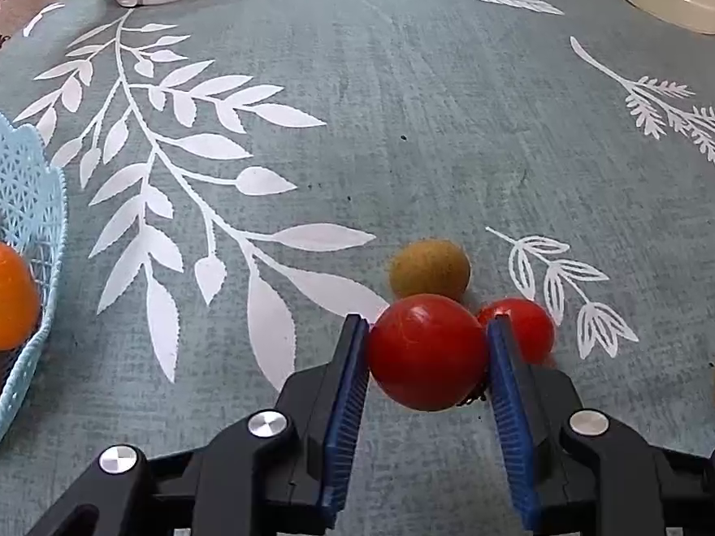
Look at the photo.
**Question:** Direction check: does moving the light blue lattice basket at (15, 188) to the small yellow fruit at (431, 265) mean going left or right in the image?
(A) right (B) left
**Answer:** (A)

**Question:** Measured from the camera's view, what's the offset of the red tomato at (426, 349) from the small yellow fruit at (431, 265) in left/right, up/down and forward/back? (in mm) A rough figure will do.
**Answer:** Left: 2 mm, then down: 12 mm, then back: 64 mm

**Question:** To get to the red tomato at (426, 349), which way along the depth axis does the light blue lattice basket at (15, 188) move, closer to the camera or farther from it?
(A) farther (B) closer
**Answer:** (B)

**Question:** Is the red tomato at (426, 349) narrow enough to fit in the gripper, which opens to 10 mm?
(A) No (B) Yes
**Answer:** (A)

**Question:** Which way in the image, up or down, should the robot move the red tomato at (426, 349) to put it at the light blue lattice basket at (15, 188)?
(A) down (B) up
**Answer:** (B)

